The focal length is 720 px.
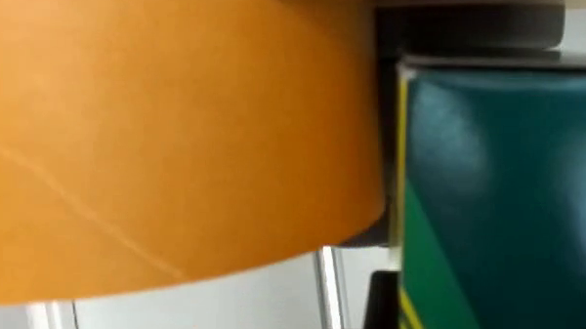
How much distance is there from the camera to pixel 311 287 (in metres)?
0.428

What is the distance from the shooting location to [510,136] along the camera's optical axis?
114mm

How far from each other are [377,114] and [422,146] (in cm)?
3.7

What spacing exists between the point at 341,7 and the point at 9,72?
0.185 ft

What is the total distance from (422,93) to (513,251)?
0.031 metres

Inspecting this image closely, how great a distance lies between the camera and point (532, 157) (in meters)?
0.114

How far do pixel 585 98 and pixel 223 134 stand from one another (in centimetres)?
5.9

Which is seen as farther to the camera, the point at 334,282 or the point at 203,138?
the point at 334,282

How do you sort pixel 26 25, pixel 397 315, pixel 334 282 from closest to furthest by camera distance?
pixel 26 25 < pixel 397 315 < pixel 334 282

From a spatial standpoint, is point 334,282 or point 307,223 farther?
point 334,282

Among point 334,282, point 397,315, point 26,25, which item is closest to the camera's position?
point 26,25

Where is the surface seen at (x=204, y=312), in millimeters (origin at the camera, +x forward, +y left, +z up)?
(475, 57, -98)

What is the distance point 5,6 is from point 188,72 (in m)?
0.027

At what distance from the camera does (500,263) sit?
0.119m

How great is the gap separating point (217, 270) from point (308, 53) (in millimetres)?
41

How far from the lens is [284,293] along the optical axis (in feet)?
1.439

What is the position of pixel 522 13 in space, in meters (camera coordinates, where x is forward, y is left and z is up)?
(0.209, -0.068, 0.045)

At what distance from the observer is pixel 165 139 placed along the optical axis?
0.386 feet

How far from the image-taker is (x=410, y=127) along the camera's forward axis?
11.7 centimetres

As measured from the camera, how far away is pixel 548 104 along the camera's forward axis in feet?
0.367

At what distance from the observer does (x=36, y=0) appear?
11.3 cm

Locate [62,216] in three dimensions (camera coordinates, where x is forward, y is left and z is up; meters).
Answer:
(0.116, 0.035, -0.008)
